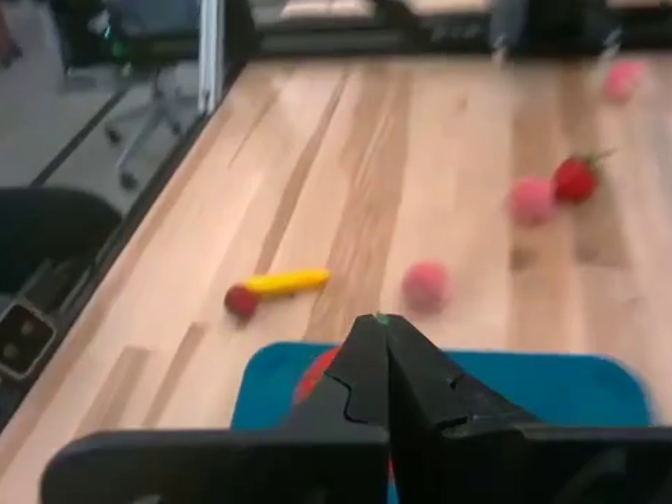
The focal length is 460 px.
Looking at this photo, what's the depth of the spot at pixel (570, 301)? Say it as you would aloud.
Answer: Thirty centimetres
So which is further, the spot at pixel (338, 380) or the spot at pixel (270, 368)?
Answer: The spot at pixel (270, 368)
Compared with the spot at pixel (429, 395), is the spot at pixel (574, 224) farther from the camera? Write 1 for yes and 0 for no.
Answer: 1
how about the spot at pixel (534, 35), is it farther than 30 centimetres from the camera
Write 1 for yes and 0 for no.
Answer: 1
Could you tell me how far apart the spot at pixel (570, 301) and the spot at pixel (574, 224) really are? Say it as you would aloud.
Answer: Seven centimetres
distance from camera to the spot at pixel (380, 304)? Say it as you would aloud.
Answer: Thirty-two centimetres
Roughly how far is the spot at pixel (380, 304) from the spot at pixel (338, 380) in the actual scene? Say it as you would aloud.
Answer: Twenty-five centimetres
